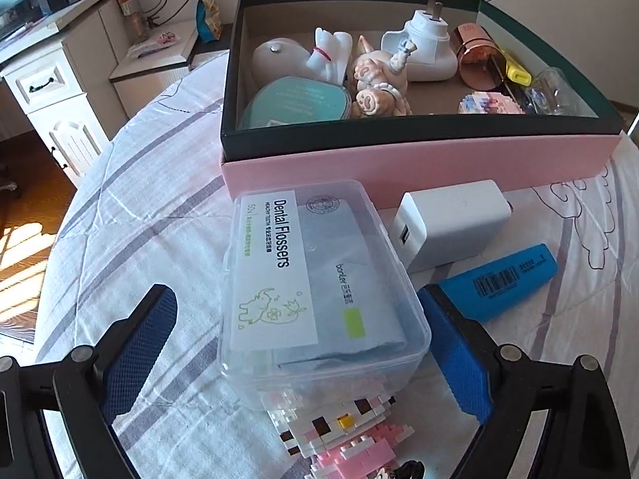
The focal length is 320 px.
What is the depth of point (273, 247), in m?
0.11
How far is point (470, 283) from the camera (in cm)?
11.8
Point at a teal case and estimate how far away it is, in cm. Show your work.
Location: (284, 101)
Edges: (248, 104), (348, 95)
Apparent size = sqrt((348 - 248)^2 + (104 - 95)^2) = 100 px
Physical size: about 5.4 cm
Depth = focal length * physical size / apparent size = 320 * 5.4 / 100 = 17.3 cm
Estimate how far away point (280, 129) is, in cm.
12.1
